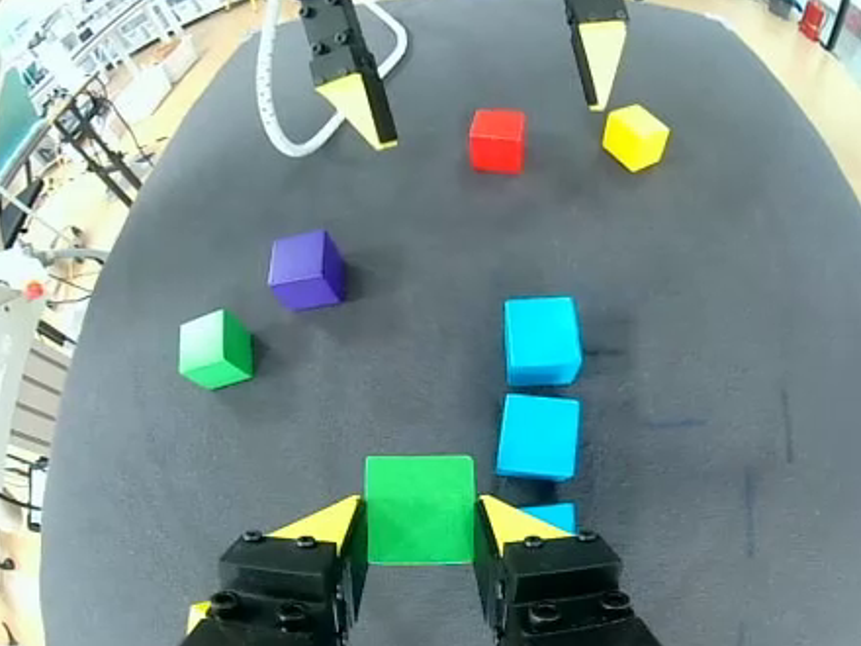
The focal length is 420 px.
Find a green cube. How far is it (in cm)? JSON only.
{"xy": [419, 509], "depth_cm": 9.7}
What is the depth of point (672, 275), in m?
0.20
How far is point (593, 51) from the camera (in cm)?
11.4
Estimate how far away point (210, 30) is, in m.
2.48
